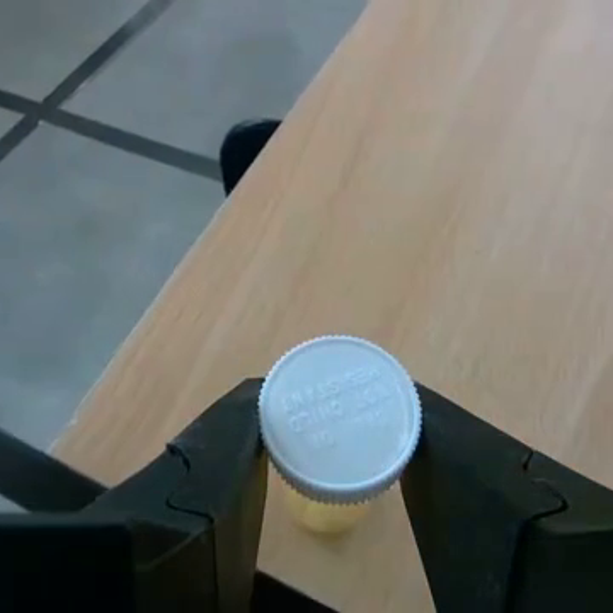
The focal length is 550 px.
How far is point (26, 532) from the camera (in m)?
0.034
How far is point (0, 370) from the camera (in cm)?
126.8
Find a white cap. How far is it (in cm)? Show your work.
Location: (341, 409)
Opposite edges: (314, 339), (367, 497)
Span in pixels = sqrt((367 - 314)**2 + (497 - 339)**2) = 167 px
True span ~ 2.7 cm
Distance = focal length * true span / span in pixels = 550 * 2.7 / 167 = 8.9 cm
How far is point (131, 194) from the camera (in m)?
1.532
